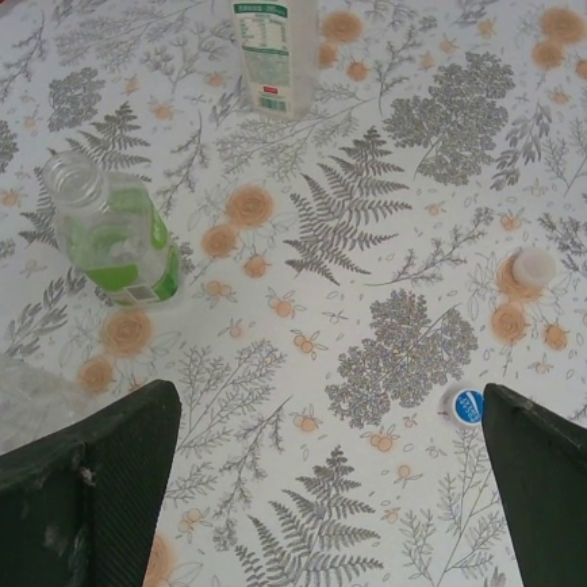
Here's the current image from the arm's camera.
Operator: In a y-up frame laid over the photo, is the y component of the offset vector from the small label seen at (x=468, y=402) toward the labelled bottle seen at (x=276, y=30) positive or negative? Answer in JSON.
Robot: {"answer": "positive"}
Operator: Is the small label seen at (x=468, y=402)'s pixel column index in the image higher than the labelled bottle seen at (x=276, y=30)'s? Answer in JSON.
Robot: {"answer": "yes"}
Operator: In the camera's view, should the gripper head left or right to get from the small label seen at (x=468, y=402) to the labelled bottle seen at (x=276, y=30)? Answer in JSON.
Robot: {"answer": "left"}
